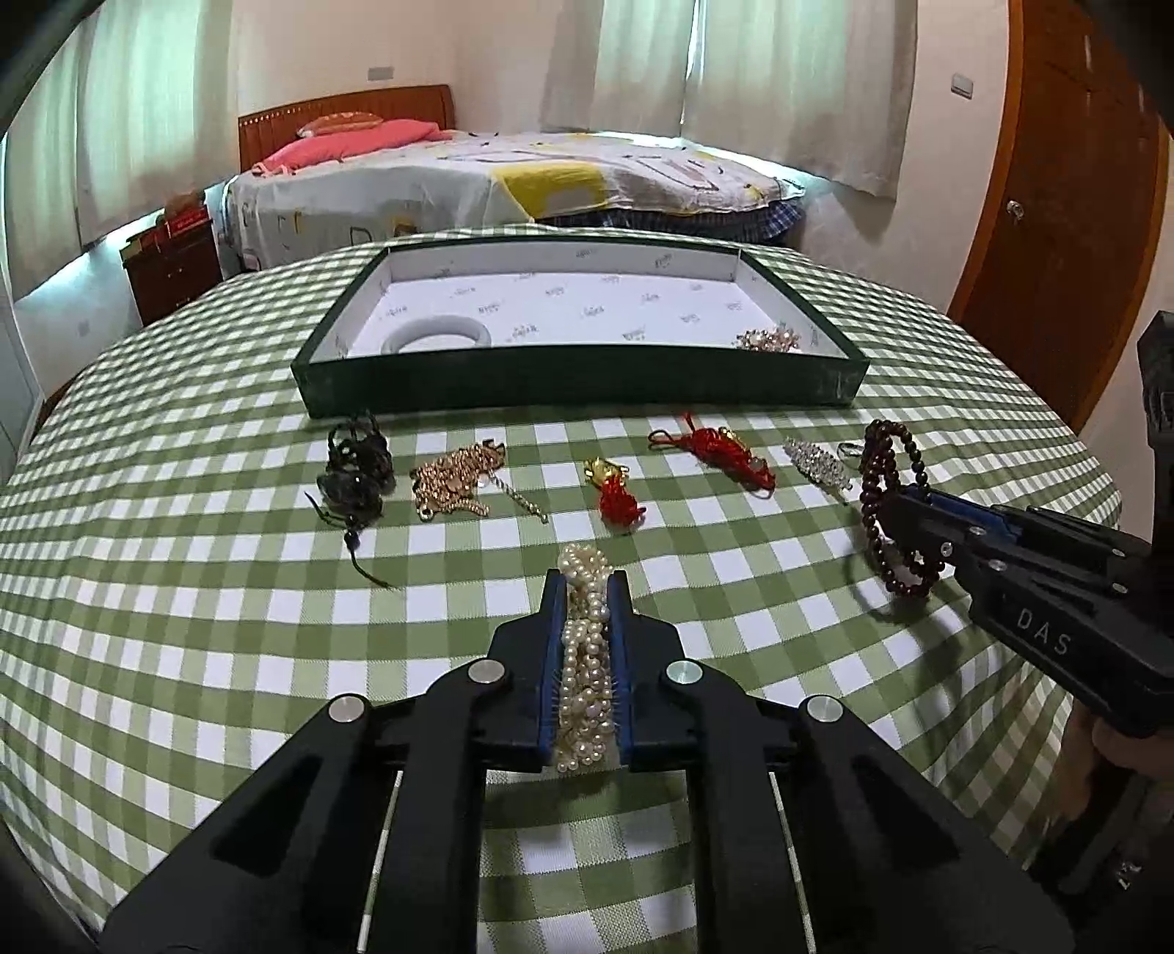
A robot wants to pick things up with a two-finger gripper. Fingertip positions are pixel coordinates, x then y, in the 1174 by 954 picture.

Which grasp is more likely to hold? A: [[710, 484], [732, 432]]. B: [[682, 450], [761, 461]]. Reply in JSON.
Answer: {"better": "A", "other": "slips"}

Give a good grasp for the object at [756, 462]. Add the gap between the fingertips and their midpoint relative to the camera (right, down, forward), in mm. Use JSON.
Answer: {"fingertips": [[705, 481], [740, 434]], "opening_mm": 44, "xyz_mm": [65, -8, 209]}

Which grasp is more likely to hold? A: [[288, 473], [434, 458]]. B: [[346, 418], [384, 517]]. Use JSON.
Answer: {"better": "A", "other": "slips"}

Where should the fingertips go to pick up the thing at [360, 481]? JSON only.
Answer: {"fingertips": [[305, 476], [407, 484]]}

